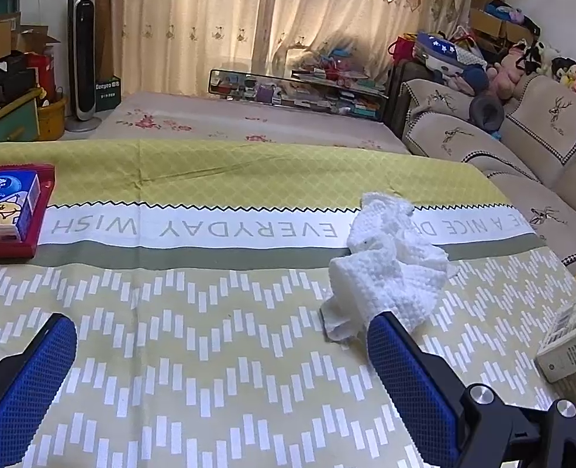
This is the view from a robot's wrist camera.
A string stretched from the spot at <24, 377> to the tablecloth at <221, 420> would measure 0.11 meters.
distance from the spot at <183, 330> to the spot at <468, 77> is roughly 2.47 meters
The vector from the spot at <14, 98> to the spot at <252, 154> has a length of 1.83 meters.
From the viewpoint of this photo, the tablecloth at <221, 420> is 0.16 meters away.
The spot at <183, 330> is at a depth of 0.19 meters.
